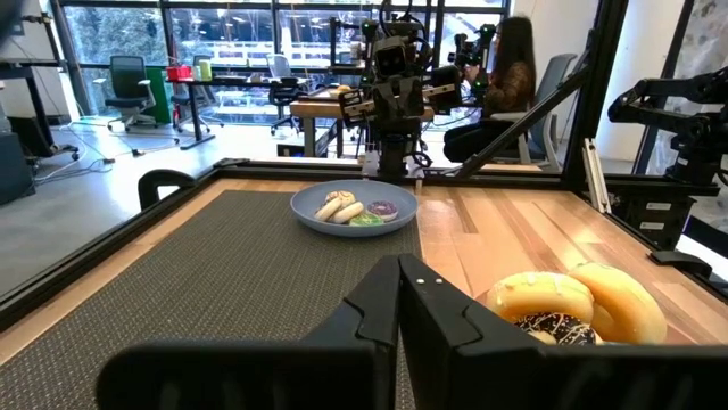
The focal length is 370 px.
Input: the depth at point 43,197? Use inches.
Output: 120.1 inches
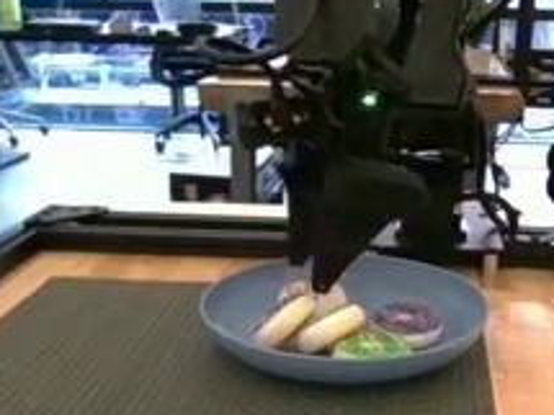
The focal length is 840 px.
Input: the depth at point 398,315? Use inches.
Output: 22.8 inches
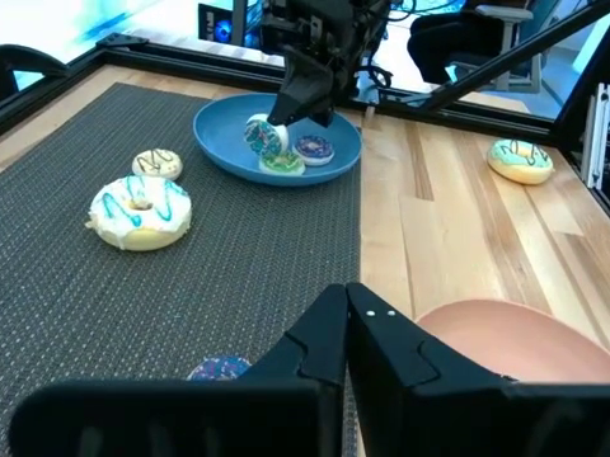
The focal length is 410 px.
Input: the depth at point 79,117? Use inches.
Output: 20.1 inches
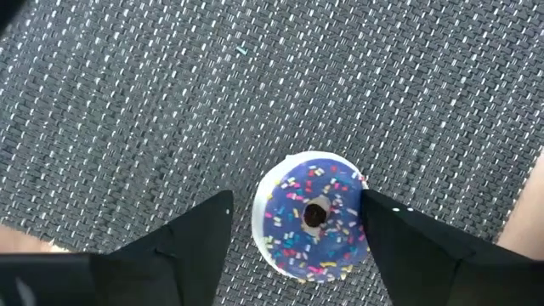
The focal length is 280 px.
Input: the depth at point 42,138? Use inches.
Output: 4.5 inches
